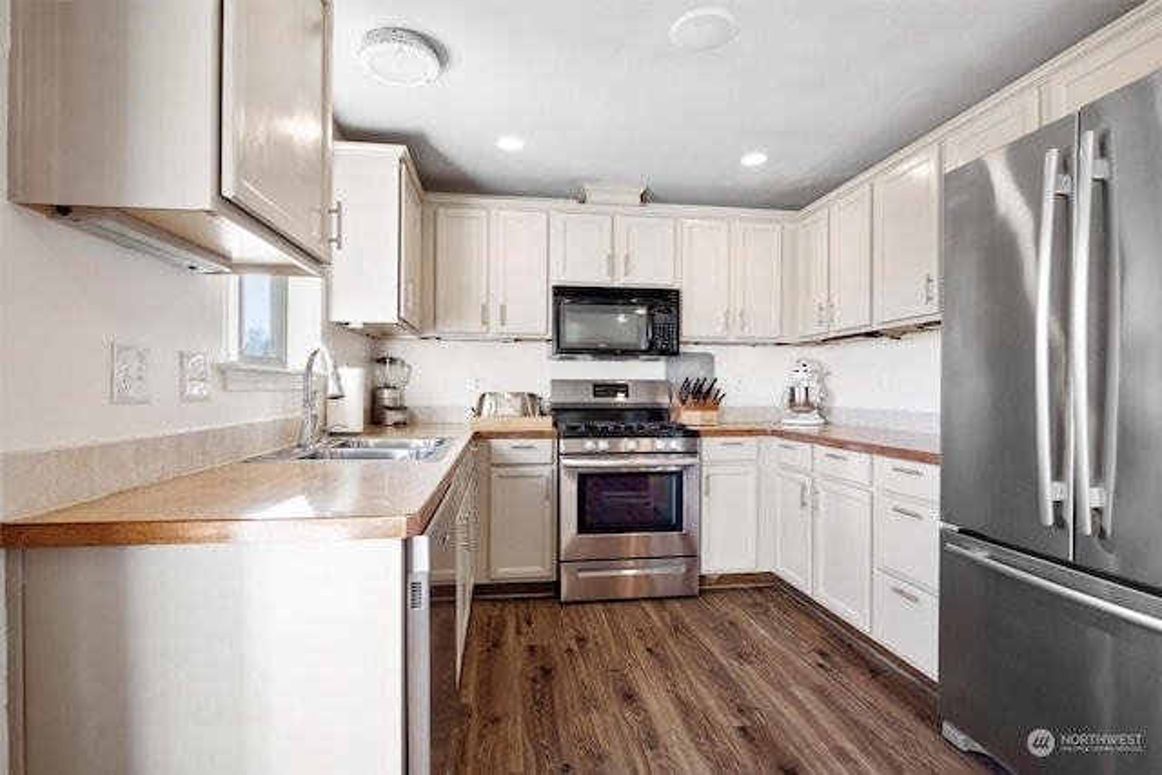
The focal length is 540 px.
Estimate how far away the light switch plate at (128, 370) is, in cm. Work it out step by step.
Endpoints: (131, 344), (130, 404)
Real span ≈ 12.5 cm
Span in pixels = sqrt((131 - 130)^2 + (404 - 344)^2) = 60 px
Depth = focal length * real span / span in pixels = 540 * 12.5 / 60 = 112.5 cm
